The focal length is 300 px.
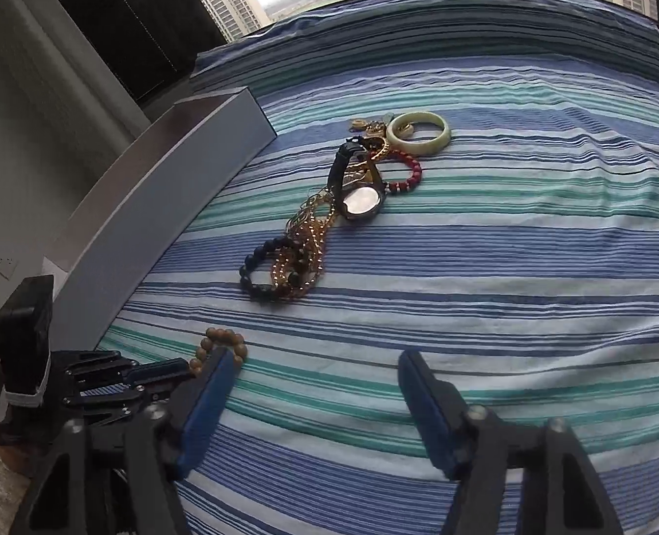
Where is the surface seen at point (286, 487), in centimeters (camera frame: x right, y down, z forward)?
(-3.0, 16.1, 17.7)

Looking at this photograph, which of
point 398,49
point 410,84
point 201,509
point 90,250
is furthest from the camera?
point 398,49

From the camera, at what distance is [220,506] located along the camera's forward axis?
0.586ft

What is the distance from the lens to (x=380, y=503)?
5.96 inches

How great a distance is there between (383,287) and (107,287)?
0.367 m

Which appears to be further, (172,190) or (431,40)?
(431,40)

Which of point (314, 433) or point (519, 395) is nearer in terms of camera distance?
point (519, 395)

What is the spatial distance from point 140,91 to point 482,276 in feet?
3.934

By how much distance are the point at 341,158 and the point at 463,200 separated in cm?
11.8

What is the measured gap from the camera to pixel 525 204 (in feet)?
0.743

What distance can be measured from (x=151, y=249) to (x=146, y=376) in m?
0.229

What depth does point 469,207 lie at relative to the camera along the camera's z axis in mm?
248

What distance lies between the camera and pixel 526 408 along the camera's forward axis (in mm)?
150

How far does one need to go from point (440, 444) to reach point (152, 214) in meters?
0.411

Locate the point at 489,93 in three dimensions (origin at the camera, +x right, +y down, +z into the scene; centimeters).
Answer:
(22.6, -24.2, 32.7)

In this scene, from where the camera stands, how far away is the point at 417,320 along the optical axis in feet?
0.705

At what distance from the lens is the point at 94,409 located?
14.9 centimetres

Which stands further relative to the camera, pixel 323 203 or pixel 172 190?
pixel 172 190

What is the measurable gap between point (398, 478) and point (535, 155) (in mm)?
319

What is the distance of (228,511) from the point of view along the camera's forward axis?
17.5 centimetres

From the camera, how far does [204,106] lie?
47.2 cm

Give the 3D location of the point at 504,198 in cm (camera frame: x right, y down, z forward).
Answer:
(16.0, -6.3, 23.8)

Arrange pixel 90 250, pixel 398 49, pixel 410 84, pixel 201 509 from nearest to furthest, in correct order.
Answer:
pixel 201 509
pixel 90 250
pixel 410 84
pixel 398 49
